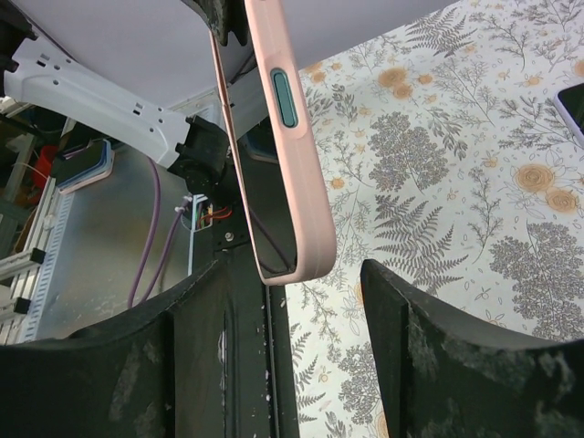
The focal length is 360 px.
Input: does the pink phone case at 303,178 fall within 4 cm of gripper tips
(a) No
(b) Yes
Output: a
